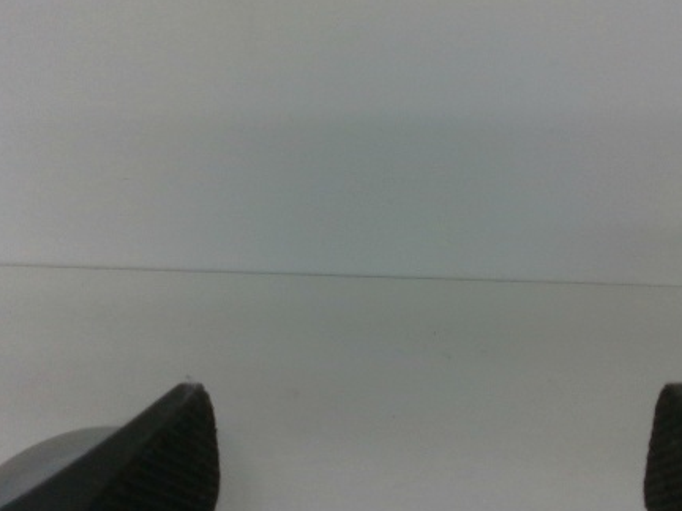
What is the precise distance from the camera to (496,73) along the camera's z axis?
53.3 centimetres

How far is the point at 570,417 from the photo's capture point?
21.52 inches

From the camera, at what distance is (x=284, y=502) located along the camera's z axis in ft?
1.723

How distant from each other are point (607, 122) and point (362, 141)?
0.642 feet

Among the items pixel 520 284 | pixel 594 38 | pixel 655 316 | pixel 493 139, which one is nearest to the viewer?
pixel 594 38

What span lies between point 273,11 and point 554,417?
37.6 centimetres

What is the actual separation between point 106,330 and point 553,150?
1.398 ft

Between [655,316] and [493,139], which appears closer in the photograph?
[493,139]

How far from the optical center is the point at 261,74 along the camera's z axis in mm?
572

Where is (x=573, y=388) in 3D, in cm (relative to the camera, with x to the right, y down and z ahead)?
(18.8, 10.8, 56.7)

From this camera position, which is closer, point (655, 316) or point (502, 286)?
point (655, 316)

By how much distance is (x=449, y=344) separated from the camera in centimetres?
61.7

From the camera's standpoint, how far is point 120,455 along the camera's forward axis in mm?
94

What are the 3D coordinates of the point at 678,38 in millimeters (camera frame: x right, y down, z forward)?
(240, -155, 495)

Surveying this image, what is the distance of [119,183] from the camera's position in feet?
2.227

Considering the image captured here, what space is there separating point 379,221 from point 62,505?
1.878 feet

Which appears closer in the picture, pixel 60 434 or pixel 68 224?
pixel 60 434

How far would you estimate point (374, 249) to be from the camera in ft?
2.210

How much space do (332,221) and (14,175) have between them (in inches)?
11.91

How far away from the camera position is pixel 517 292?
0.654 metres

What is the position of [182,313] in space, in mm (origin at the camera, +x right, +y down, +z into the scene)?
(-147, 54, 680)

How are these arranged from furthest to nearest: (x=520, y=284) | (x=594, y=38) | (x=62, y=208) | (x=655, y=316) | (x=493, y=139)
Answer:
(x=62, y=208)
(x=520, y=284)
(x=655, y=316)
(x=493, y=139)
(x=594, y=38)

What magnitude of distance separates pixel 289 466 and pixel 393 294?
0.642 ft
